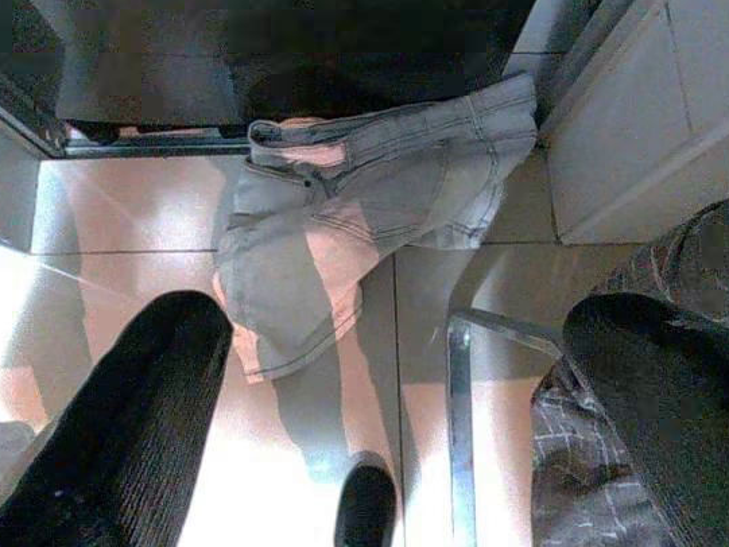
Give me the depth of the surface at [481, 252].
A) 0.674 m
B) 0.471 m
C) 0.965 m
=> A
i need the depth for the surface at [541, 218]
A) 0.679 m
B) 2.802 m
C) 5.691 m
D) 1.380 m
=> A
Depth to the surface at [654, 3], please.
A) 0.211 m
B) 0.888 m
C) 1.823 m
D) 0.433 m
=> D
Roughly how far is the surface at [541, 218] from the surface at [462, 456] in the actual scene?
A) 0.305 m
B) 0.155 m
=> A
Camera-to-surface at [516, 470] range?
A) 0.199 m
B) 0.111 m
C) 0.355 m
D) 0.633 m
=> D
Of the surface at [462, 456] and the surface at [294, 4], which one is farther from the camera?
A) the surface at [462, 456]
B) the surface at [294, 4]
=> A
